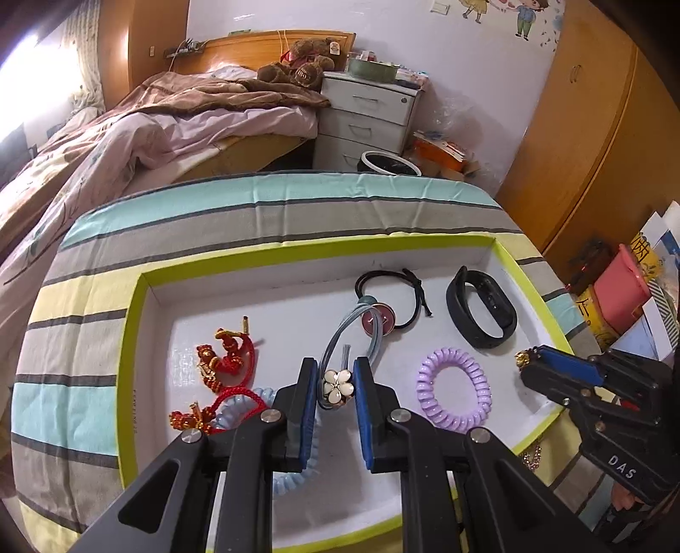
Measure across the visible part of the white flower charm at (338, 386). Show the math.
True size ~ 1.6 cm
Edges: (338, 372), (338, 406)
Size in pixels = 406 - 372 = 34 px
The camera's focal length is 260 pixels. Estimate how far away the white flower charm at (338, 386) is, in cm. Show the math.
Distance = focal length * true size / size in pixels = 260 * 1.6 / 34 = 12.2 cm
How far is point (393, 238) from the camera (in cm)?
17.5
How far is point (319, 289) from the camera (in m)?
0.17
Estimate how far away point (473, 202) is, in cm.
30.4
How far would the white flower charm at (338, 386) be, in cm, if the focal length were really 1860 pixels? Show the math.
Distance = focal length * true size / size in pixels = 1860 * 1.6 / 34 = 87.5 cm
